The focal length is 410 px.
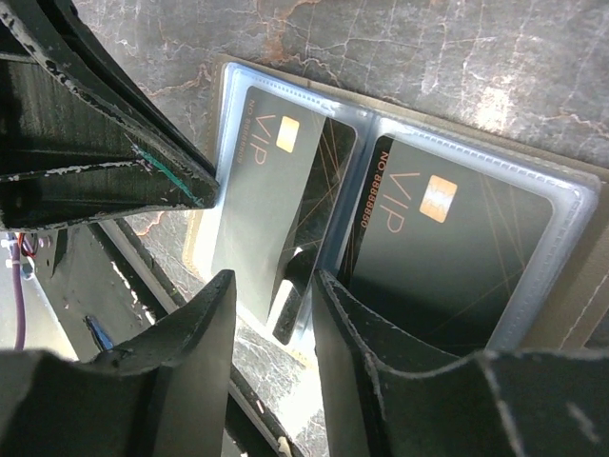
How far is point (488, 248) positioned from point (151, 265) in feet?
0.650

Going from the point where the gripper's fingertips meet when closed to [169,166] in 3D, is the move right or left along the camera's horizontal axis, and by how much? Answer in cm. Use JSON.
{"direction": "left", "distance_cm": 4.1}

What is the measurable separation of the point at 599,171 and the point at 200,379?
0.102m

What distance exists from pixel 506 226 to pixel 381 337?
0.152 ft

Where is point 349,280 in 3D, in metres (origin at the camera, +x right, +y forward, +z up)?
(0.015, 0.137, -0.017)

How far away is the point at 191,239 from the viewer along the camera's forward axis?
0.663ft

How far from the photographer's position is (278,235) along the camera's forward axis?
0.152 meters

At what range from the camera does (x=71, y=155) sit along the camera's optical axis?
0.138 m

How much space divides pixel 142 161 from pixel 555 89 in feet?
0.426

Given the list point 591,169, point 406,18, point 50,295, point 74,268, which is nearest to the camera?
point 591,169

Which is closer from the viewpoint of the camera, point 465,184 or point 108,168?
point 465,184

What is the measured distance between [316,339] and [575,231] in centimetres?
8.5

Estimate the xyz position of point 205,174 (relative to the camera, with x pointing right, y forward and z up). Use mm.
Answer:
(-40, 165, 22)

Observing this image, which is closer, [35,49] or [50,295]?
[35,49]

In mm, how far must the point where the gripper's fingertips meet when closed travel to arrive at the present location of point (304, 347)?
33

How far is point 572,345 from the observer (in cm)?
10.7

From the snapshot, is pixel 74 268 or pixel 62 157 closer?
pixel 62 157

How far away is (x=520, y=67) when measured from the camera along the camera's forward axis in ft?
0.351

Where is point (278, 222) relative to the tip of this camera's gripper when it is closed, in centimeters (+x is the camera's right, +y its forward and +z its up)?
(0.1, 0.2, 2.0)

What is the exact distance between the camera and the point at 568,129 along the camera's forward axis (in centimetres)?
10.2

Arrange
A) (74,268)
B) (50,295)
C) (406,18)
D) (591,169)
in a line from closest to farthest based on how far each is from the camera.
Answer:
(591,169), (406,18), (74,268), (50,295)

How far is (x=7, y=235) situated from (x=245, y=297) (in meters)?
0.392

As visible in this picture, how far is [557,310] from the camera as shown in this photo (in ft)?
0.356

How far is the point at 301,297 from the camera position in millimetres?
152

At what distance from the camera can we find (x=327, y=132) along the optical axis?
13.2 centimetres

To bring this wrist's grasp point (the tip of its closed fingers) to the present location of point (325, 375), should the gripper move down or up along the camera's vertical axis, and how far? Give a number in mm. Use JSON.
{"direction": "down", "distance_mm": 25}

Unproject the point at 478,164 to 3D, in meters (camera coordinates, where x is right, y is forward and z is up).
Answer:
(0.045, 0.109, 0.017)
